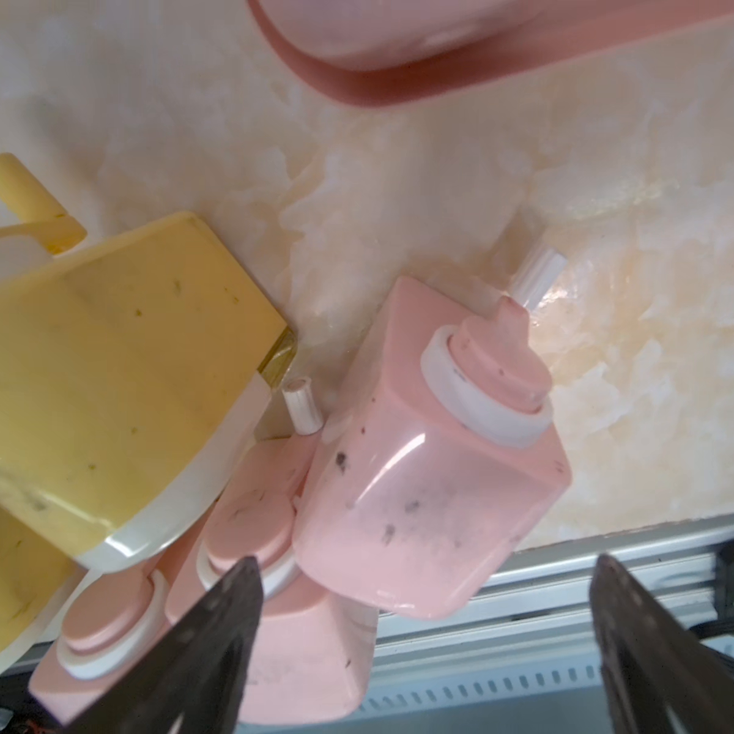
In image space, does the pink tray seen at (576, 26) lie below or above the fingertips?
above
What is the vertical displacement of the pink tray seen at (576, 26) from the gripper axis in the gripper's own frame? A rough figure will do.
up by 11 centimeters
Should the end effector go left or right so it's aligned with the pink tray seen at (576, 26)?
right
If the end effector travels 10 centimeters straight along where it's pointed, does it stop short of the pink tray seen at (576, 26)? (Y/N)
N
